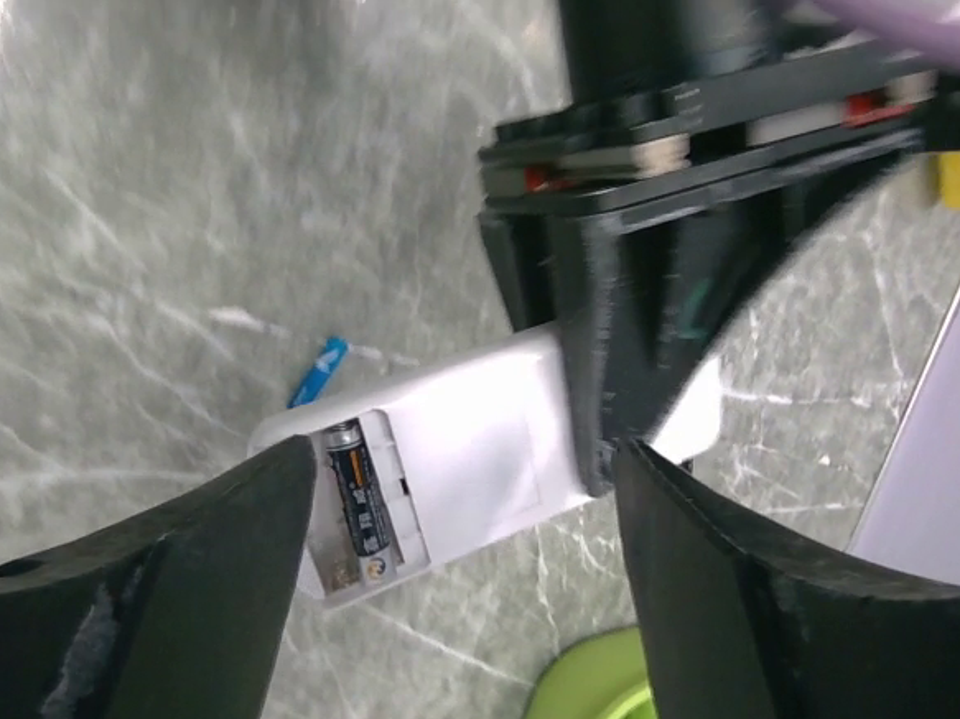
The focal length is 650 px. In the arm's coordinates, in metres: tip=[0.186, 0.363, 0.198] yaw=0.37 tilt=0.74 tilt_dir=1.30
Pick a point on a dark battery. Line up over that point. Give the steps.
Dark battery: at (344, 440)
Going straight down, the gripper lands at: (431, 431)
Offset right in the picture ≈ -0.020 m
Offset up in the picture ≈ 0.000 m
Picture right, in the arm's axes = (cos(yaw), sin(yaw)) = (cos(0.37), sin(0.37)) = (0.932, 0.362)
Picture up, in the arm's axes = (-sin(yaw), cos(yaw)) = (-0.362, 0.932)
Move = offset right × picture right + offset up × picture up = -0.020 × (0.932, 0.362) + 0.000 × (-0.362, 0.932) = (-0.019, -0.007) m
New position = tip + move = (0.186, 0.363) + (-0.019, -0.007) = (0.167, 0.356) m
Distance to move = √((-0.019)² + (-0.007)²) = 0.02025 m
Lined up already (within 0.02 m)? 0.02025 ≥ 0.02, so no
